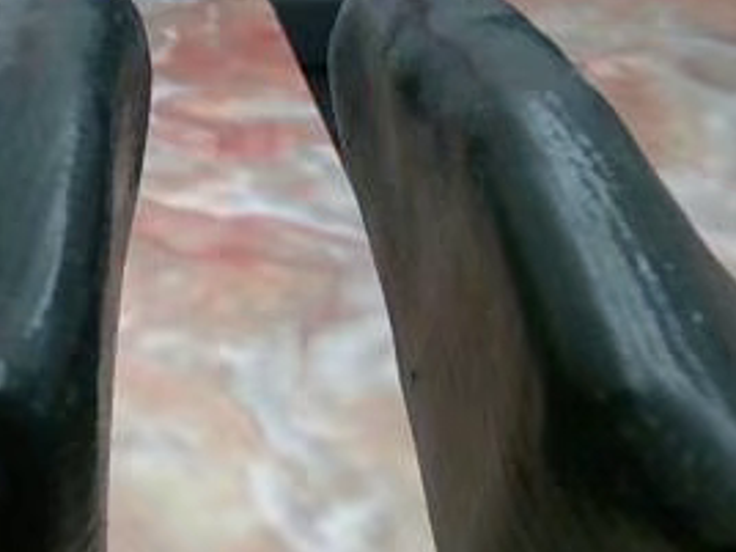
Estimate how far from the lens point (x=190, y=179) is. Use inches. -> 21.0 in or so.
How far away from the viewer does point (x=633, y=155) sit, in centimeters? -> 7.3 cm from the camera.
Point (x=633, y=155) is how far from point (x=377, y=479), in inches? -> Straight line: 10.7 in.
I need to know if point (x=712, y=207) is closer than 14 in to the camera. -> nope
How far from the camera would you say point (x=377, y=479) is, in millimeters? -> 337 mm.
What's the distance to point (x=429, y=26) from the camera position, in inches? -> 3.3 in.
